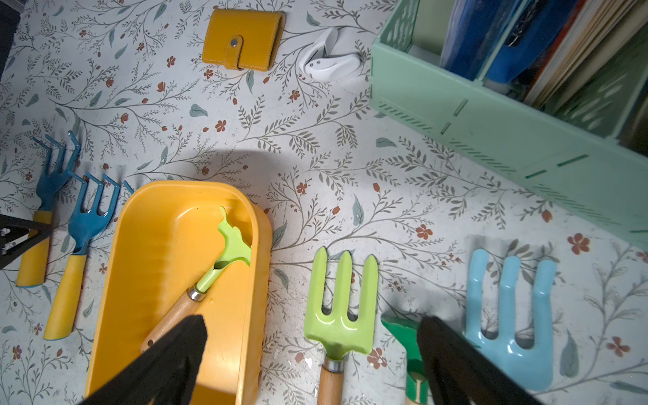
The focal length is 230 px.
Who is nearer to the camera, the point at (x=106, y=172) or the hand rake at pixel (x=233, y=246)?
The hand rake at pixel (x=233, y=246), I think.

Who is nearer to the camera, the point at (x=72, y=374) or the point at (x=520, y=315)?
The point at (x=520, y=315), I think.

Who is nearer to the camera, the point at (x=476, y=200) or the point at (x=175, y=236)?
The point at (x=476, y=200), I think.

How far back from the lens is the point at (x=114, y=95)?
36.8 cm from the camera.

